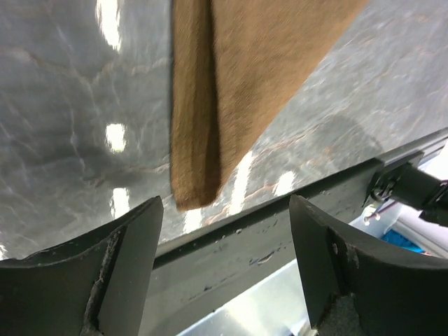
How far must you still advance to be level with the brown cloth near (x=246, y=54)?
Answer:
approximately 5.8 centimetres
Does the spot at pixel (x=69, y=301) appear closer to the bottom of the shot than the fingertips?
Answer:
yes
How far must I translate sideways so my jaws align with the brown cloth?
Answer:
right 1.2 centimetres
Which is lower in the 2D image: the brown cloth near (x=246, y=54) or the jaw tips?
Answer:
the jaw tips
